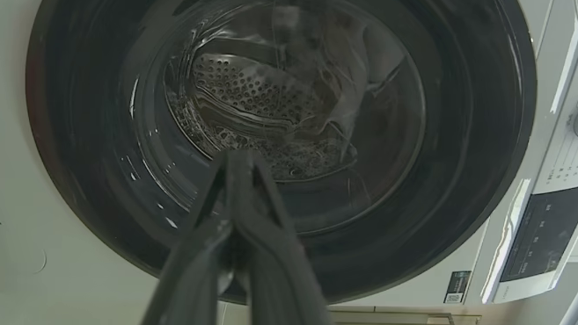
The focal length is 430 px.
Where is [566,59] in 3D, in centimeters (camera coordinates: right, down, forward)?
(26.2, -9.9, 43.3)

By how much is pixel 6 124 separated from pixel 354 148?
0.388m

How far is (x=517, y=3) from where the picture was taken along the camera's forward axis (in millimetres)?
345

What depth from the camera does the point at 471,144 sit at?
42.9 cm

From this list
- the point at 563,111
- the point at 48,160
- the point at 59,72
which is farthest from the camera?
the point at 563,111

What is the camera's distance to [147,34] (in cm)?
39.1

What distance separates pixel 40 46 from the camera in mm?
356

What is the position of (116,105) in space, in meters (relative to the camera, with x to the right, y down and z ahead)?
(-0.175, -0.058, 0.417)

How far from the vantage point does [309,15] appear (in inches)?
15.96

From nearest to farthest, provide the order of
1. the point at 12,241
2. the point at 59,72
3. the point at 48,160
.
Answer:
the point at 59,72 < the point at 48,160 < the point at 12,241

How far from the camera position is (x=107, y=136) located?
427mm

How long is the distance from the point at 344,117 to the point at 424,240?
0.164m

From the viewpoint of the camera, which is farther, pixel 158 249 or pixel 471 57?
pixel 158 249

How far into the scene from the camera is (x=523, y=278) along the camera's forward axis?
639 millimetres

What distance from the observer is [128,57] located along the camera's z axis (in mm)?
396

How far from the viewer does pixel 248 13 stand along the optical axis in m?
0.410

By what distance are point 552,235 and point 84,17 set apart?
61.0cm

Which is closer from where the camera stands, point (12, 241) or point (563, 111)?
point (563, 111)

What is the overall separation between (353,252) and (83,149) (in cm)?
32.9

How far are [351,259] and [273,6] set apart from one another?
12.04 inches

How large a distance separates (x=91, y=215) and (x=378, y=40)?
1.163ft

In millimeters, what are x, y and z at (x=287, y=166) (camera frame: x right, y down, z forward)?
(-2, 5, 520)
